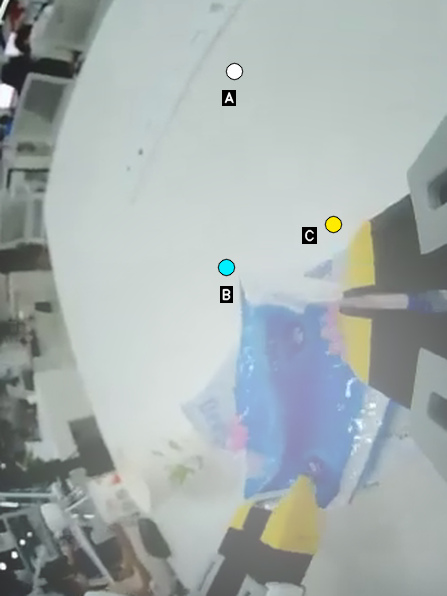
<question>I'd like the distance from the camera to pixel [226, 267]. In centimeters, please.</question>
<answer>22.9 cm.</answer>
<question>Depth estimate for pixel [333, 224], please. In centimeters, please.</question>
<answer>15.9 cm.</answer>
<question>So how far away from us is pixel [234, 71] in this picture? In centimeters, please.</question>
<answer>19.7 cm.</answer>
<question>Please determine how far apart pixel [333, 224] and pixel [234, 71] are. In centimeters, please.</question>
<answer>16.2 cm.</answer>
